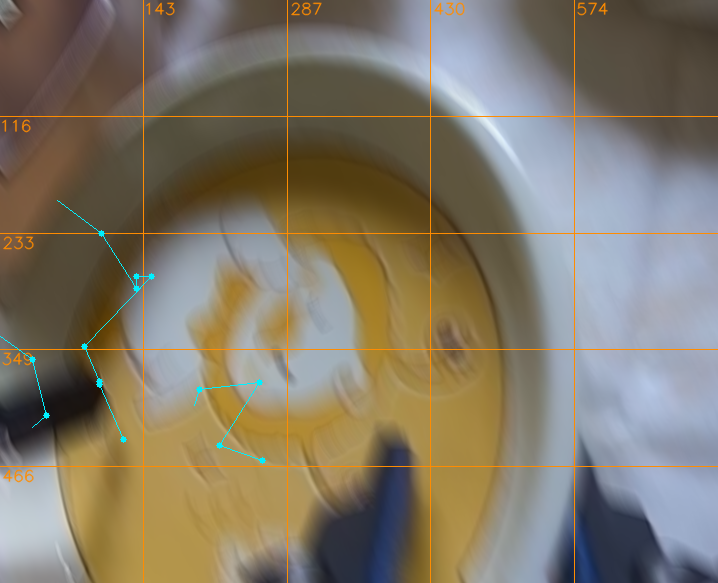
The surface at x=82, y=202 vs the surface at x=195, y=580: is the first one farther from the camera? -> yes
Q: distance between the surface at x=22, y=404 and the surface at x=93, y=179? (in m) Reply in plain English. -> The vector from the surface at x=22, y=404 to the surface at x=93, y=179 has a length of 0.078 m.
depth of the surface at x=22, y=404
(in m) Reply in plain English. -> Relative to the camera, the surface at x=22, y=404 sits at a depth of 0.147 m.
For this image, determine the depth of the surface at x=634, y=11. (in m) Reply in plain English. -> The surface at x=634, y=11 lies at roughly 0.144 m from the camera.
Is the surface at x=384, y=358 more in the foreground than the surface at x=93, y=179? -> yes
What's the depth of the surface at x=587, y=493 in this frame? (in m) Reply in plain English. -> The distance from the camera to the surface at x=587, y=493 is 0.091 m.
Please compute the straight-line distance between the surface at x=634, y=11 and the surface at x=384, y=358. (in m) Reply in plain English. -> The distance from the surface at x=634, y=11 to the surface at x=384, y=358 is 0.119 m.
